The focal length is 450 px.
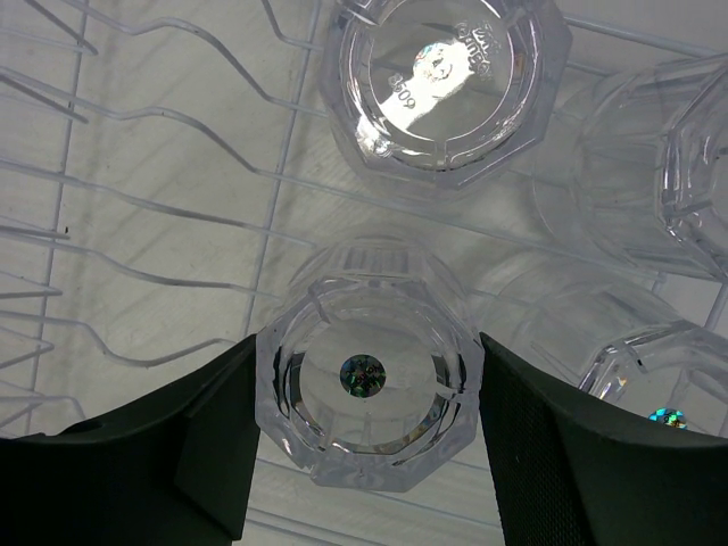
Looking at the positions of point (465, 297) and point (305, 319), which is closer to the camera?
point (305, 319)

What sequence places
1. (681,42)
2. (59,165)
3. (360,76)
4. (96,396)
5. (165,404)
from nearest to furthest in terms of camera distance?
(165,404) → (360,76) → (681,42) → (59,165) → (96,396)

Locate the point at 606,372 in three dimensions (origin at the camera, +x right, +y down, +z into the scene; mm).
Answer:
(69, 27, 132)

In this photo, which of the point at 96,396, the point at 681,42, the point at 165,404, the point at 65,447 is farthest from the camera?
the point at 96,396

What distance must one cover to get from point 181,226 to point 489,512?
242 mm

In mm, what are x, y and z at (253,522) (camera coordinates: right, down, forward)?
(-75, 151, 275)

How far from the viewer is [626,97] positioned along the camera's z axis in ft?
0.500

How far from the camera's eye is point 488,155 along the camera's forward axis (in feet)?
0.404

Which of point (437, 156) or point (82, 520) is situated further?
point (437, 156)

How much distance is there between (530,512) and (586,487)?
32 millimetres

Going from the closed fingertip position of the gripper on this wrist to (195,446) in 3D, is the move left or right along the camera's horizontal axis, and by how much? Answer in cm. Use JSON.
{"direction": "left", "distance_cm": 3.4}

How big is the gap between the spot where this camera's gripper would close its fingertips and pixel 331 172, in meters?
0.114

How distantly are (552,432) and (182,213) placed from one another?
21.8 cm

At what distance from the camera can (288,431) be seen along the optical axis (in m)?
0.124

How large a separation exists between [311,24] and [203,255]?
0.132 m

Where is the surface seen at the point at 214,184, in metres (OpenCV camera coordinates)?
(-0.085, -0.051, 0.240)

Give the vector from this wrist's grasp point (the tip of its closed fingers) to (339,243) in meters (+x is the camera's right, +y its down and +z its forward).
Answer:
(-0.017, -0.037, 0.090)

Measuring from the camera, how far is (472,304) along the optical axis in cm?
23.9

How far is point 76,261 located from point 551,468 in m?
0.268

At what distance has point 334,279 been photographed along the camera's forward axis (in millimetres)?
121

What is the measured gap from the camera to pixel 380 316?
0.122 metres

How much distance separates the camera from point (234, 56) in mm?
226

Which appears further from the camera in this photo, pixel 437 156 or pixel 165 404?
pixel 437 156

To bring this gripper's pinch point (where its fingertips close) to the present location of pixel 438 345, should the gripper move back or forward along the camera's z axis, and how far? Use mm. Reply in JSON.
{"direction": "back", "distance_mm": 25}

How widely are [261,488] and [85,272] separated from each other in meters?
0.164

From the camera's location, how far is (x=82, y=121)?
239 millimetres

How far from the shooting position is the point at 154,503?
0.072 metres
